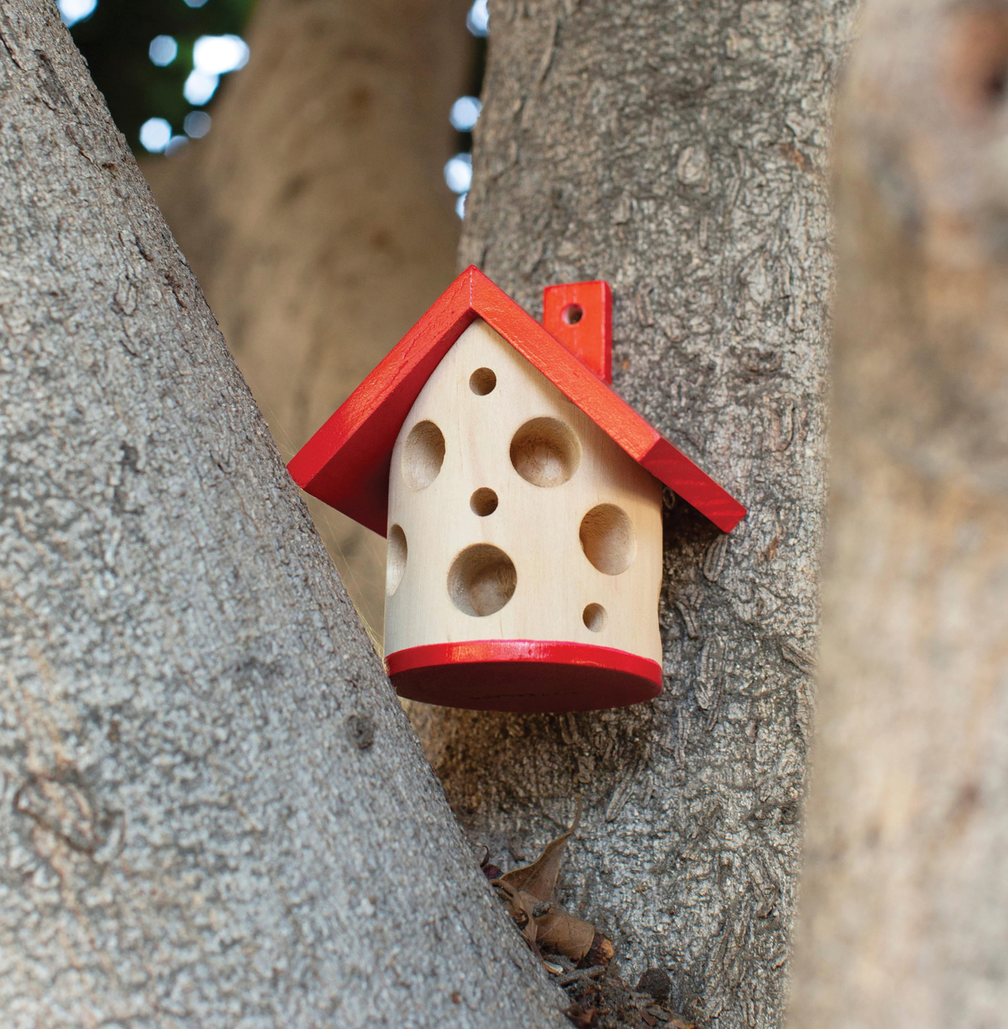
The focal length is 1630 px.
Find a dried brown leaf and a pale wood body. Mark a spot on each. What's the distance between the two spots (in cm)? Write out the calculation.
Dried brown leaf: pixel (543, 866), depth ≈ 46.9 cm
Pale wood body: pixel (518, 515), depth ≈ 45.1 cm
Offset in the image plane ≈ 10.1 cm
Depth offset = 46.9 − 45.1 = 1.8 cm
Straight-line distance = √(offset in the image plane² + depth offset²) = √(10.1² + 1.8²) = 10.3 cm
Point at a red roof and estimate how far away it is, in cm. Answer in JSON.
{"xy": [407, 371], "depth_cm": 47.0}
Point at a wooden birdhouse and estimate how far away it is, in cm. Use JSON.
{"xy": [512, 505], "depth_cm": 45.2}
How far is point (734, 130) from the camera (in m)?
0.546
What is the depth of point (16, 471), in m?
0.360
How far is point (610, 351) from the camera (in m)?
0.523
